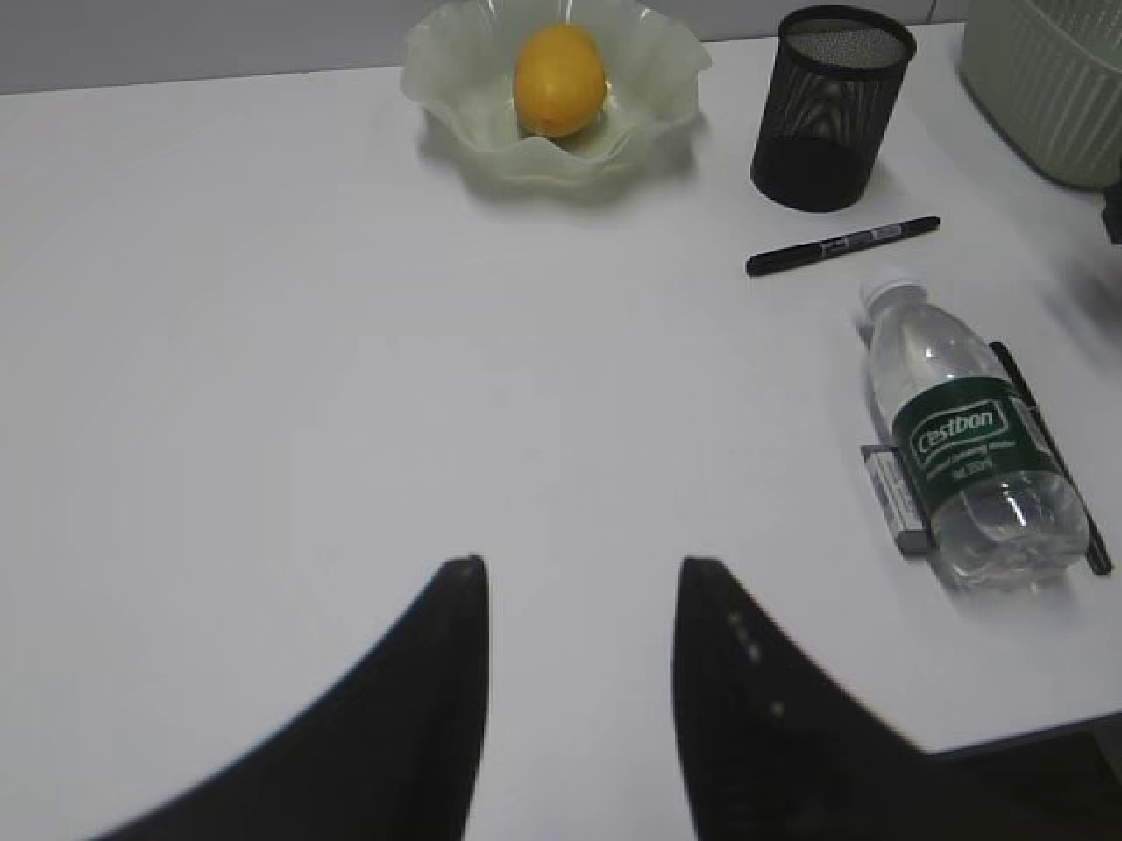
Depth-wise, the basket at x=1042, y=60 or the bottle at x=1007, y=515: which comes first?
the bottle
